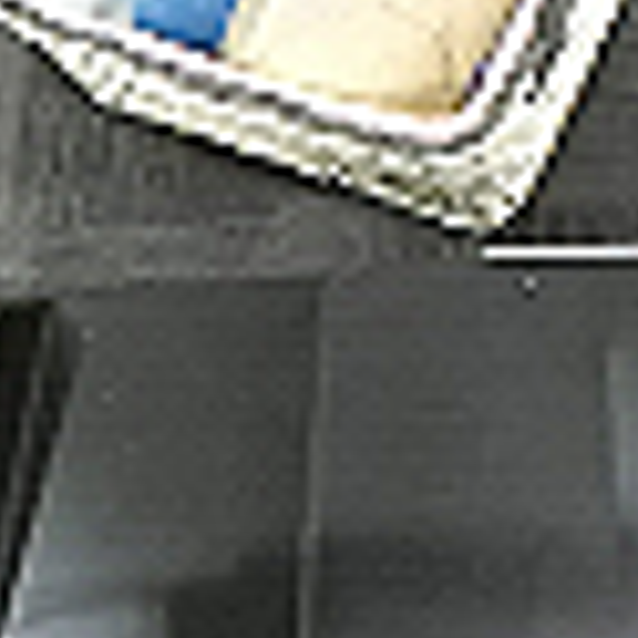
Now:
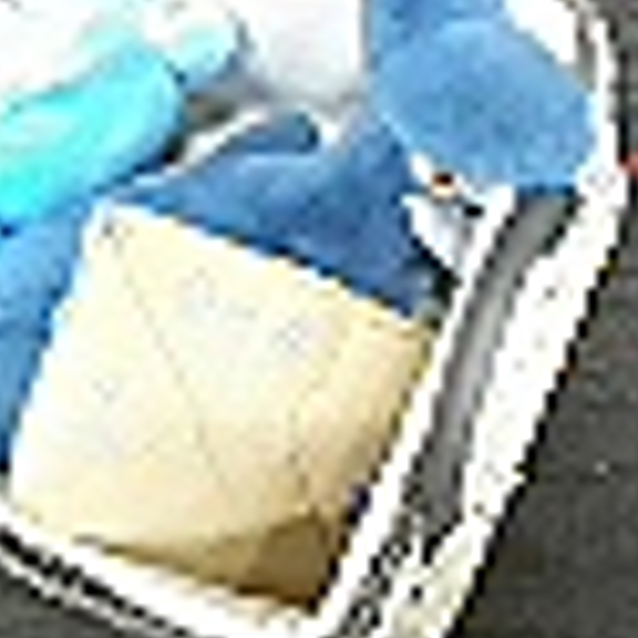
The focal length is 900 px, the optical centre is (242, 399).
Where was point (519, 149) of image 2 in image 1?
out of view
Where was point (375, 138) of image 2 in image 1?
out of view
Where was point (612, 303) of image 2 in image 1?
out of view
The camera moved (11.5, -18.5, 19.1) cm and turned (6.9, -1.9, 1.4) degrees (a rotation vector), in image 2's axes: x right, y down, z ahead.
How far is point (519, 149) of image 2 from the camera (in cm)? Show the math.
Same point in image 1: out of view, so can't triangulate
Estimated depth ~ 29.4 cm
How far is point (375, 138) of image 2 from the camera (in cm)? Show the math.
Same point in image 1: out of view, so can't triangulate
Estimated depth ~ 37.6 cm
